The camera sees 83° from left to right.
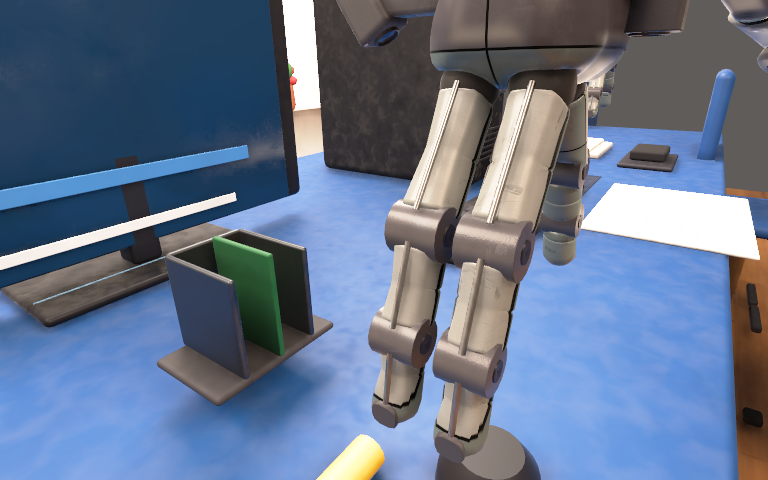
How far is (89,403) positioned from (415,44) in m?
1.205

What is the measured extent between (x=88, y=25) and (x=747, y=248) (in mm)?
1298

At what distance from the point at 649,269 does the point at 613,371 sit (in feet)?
1.194

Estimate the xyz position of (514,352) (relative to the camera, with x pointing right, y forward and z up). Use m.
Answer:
(0.181, 0.606, -0.156)

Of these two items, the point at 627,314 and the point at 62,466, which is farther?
the point at 627,314

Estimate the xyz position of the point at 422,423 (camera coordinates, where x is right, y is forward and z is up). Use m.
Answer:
(0.043, 0.489, -0.206)

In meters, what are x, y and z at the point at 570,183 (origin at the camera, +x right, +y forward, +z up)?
(0.090, 0.210, 0.027)

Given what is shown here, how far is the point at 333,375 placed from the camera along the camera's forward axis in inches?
22.37

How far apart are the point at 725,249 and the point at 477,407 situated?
103.0 centimetres

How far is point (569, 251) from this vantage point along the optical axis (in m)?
0.240

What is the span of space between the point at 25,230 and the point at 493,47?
833 millimetres

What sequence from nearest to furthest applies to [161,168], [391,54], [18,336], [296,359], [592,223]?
[296,359] → [18,336] → [161,168] → [592,223] → [391,54]

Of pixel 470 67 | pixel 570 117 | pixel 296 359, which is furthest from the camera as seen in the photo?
pixel 296 359

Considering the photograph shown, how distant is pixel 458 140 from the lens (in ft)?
0.430

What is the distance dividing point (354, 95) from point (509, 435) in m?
1.317

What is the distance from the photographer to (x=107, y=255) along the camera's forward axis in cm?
90.5

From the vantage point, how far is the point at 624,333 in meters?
0.643

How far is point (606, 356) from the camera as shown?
0.594 m

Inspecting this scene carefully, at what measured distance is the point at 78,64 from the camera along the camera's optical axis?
0.708m

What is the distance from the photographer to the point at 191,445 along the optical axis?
46.7 centimetres

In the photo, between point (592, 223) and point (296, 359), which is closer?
point (296, 359)

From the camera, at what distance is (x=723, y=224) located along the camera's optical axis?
3.395 ft

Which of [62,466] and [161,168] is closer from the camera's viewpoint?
[62,466]
